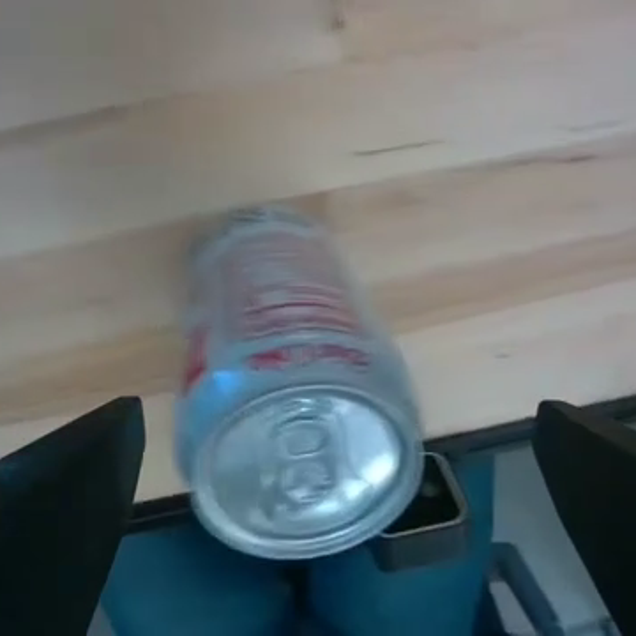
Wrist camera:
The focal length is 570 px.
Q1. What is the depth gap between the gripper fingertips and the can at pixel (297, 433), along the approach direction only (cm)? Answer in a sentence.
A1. Counting only the direction the gripper points, the can at pixel (297, 433) is ahead of the jaw tips by 2.6 centimetres.

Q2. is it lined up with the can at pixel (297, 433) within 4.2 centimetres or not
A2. Yes

